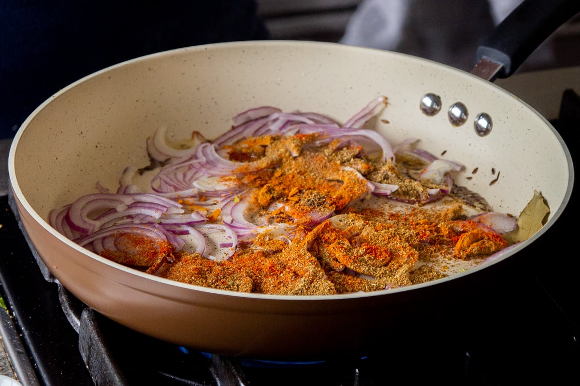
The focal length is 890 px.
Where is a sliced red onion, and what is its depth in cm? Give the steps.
Location: (355, 138)
Edges: (296, 126), (391, 147)
Apparent size = sqrt((391 - 296)^2 + (147 - 126)^2) = 97 px
Real size: about 5.4 cm
Distance = focal length * real size / apparent size = 890 * 5.4 / 97 = 49.5 cm
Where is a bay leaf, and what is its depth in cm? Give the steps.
Location: (530, 219)
Edges: (513, 243), (544, 198)
Apparent size = sqrt((544 - 513)^2 + (243 - 198)^2) = 55 px
Real size: about 2.6 cm
Distance = focal length * real size / apparent size = 890 * 2.6 / 55 = 42.1 cm
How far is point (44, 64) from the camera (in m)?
0.546
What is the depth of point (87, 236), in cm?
41.2
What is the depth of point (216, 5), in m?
0.600
